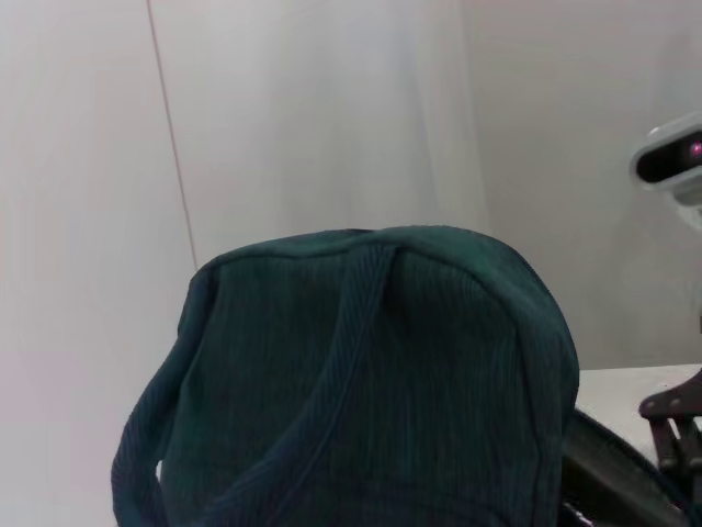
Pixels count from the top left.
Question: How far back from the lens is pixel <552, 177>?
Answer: I'd say 61.5 in.

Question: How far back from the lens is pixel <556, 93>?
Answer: I'd say 60.8 in.

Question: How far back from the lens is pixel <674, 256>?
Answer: I'd say 58.5 in.

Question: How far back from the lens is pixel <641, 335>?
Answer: I'd say 60.1 in.

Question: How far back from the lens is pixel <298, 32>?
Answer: I'd say 34.6 in.

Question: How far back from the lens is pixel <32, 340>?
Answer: I'd say 19.0 in.

